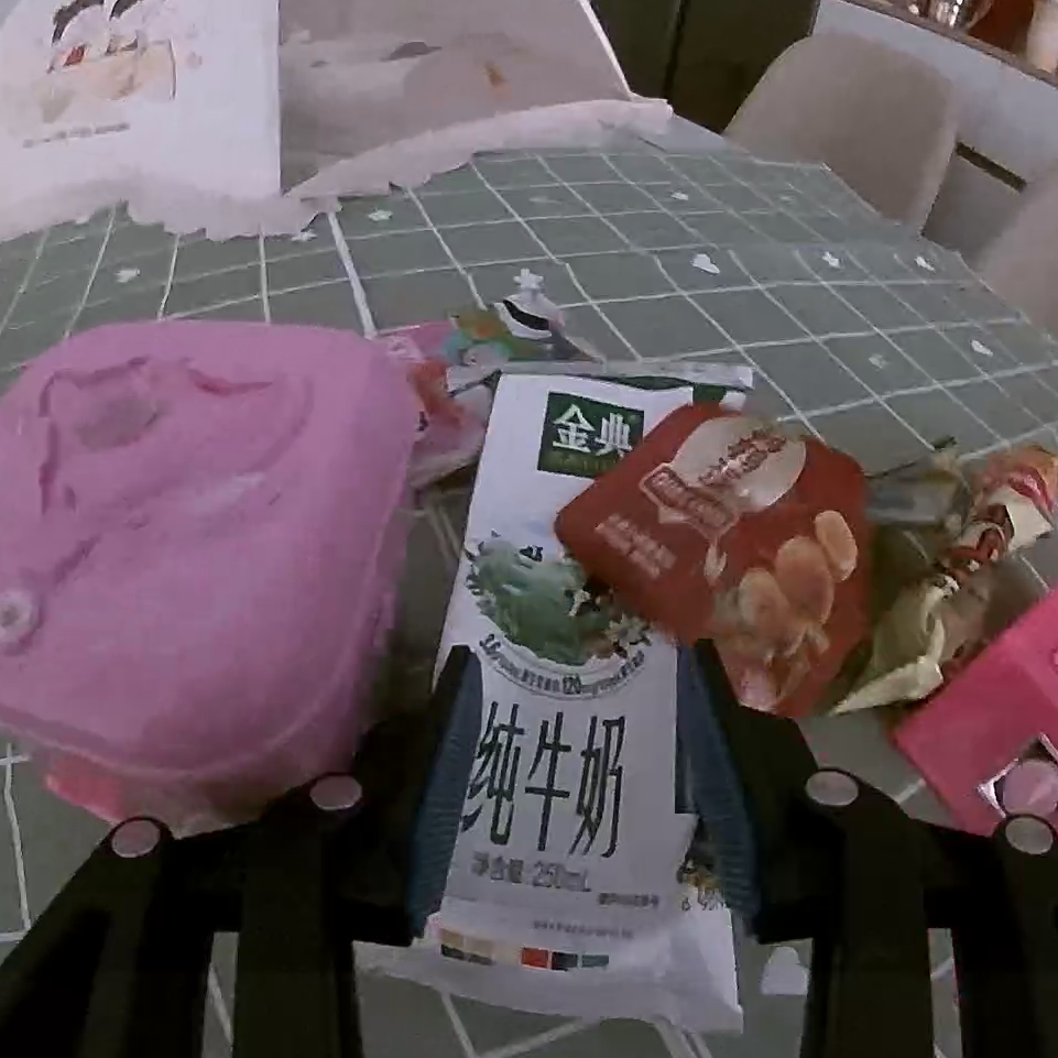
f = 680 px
Is the red snack bag at (726, 529) less wide than 0.03 m?
1) Yes
2) No
2) No
Which vertical direction in the frame gets the white packet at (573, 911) over to the red snack bag at (726, 529)?
1) down
2) up
2) up
